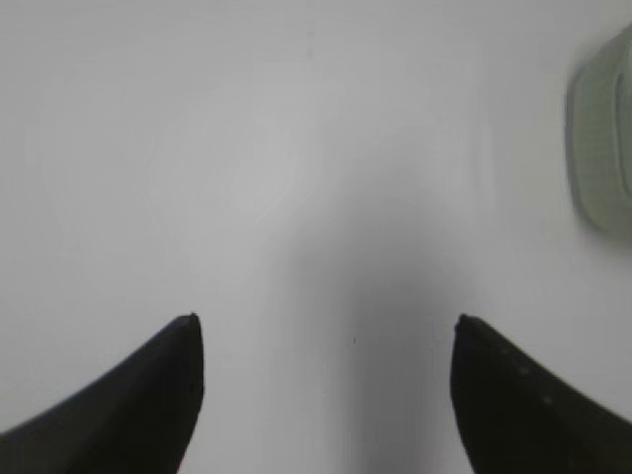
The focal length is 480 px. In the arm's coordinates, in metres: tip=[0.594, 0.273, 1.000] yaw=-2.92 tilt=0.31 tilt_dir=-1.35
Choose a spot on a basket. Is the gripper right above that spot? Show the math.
Basket: at (600, 149)
Going straight down, the gripper lands at: (320, 247)
Offset right in the image ≈ 0.185 m
Offset up in the image ≈ 0.070 m
Image right, in the arm's axes = (cos(yaw), sin(yaw)) = (cos(-2.92), sin(-2.92)) = (-0.976, -0.220)
Image up, in the arm's axes = (-sin(yaw), cos(yaw)) = (0.220, -0.976)
Move = offset right × image right + offset up × image up = 0.185 × (-0.976, -0.220) + 0.070 × (0.220, -0.976) = (-0.165, -0.109) m
New position = tip + move = (0.594, 0.273) + (-0.165, -0.109) = (0.429, 0.164) m
Distance to move = √((-0.165)² + (-0.109)²) = 0.198 m
Lined up (within 0.02 m)? 0.198 ≥ 0.02, so no
